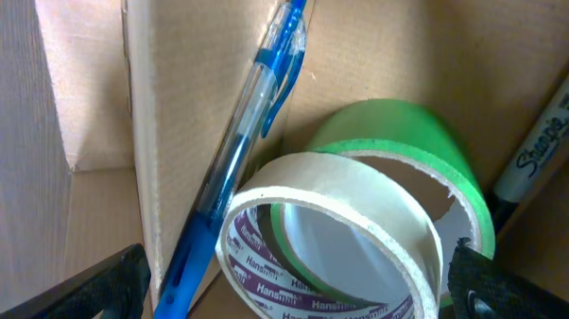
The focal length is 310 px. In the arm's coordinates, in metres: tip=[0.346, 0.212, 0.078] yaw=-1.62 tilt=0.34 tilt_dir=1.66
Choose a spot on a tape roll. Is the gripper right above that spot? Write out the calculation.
Tape roll: at (336, 188)
Spot straight below the gripper: (353, 143)
Offset right in the picture ~ 0.008 m, after correcting for the viewing angle (in raw pixels, the point is left of the landing spot)
Offset up in the picture ~ 0.019 m, after correcting for the viewing angle (in raw pixels, the point is below the landing spot)
Picture right, in the arm's axes = (cos(yaw), sin(yaw)) = (cos(-1.62), sin(-1.62)) = (-0.049, -0.999)
Picture up, in the arm's axes = (-sin(yaw), cos(yaw)) = (0.999, -0.049)
Move = offset right * picture right + offset up * picture up = 0.008 * (-0.049, -0.999) + 0.019 * (0.999, -0.049) = (0.019, -0.009) m
New position = tip + move = (0.346, 0.212) + (0.019, -0.009) = (0.365, 0.203) m
Length of the move = sqrt(0.019**2 + (-0.009)**2) = 0.021 m
Lined up (within 0.02 m)? 0.021 >= 0.02, so no
